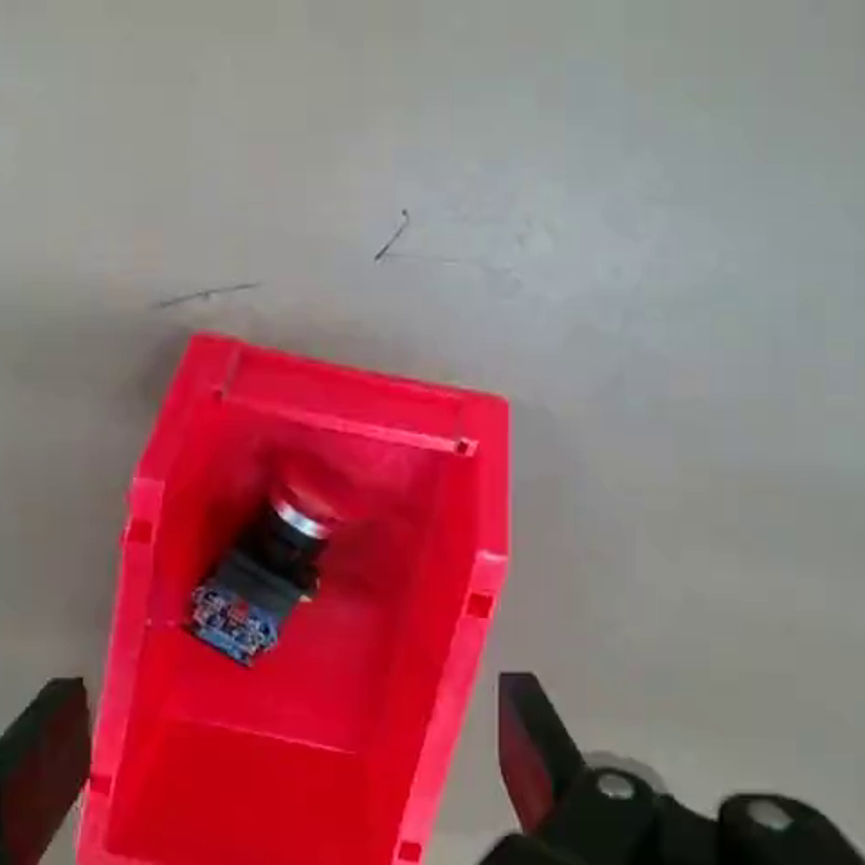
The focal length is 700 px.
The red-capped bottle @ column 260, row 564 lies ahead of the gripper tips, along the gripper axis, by 104 millimeters.
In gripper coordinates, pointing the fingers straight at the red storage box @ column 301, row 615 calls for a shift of 7 millimeters to the left and 34 millimeters down.
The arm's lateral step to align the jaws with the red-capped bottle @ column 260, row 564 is 20 millimeters to the left.
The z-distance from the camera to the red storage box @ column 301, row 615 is 285 millimeters.
